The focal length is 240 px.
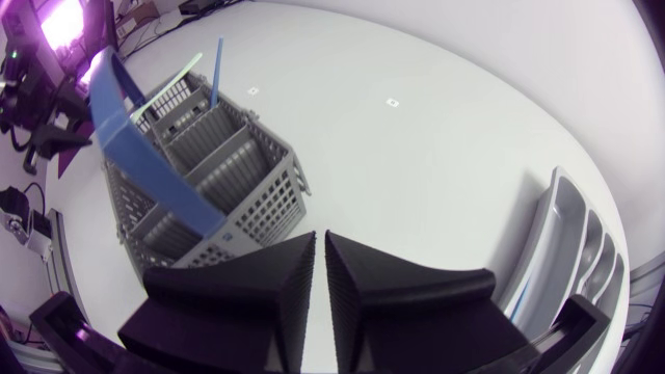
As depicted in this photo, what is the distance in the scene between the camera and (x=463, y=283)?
36mm

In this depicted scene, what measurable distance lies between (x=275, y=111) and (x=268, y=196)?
0.664ft

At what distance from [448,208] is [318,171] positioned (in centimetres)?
16.6

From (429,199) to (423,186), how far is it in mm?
19

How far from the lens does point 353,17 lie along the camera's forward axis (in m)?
0.545

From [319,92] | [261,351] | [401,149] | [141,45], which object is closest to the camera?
[261,351]

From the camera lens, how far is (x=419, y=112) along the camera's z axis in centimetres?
33.2

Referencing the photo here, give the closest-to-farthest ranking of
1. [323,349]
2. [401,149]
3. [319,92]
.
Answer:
[323,349]
[401,149]
[319,92]

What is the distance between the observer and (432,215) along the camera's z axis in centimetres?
25.0

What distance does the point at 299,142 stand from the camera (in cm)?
31.5

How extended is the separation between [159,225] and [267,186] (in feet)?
0.396

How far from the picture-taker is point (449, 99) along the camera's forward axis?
34.7cm

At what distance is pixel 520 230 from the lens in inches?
8.89

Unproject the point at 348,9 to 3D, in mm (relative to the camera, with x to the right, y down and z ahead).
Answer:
(71, -457, 536)

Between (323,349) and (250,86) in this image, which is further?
(250,86)

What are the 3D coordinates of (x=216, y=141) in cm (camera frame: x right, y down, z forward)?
(-12.5, -3.9, 25.7)

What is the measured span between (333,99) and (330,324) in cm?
30.8

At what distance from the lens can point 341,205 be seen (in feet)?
0.870

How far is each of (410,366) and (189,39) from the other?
0.824 metres

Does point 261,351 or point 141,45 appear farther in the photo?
point 141,45

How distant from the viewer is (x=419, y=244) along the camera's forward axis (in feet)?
0.771

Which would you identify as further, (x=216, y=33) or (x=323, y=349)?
(x=216, y=33)

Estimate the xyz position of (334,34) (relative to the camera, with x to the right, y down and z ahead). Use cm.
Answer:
(2.5, -32.1, 47.3)
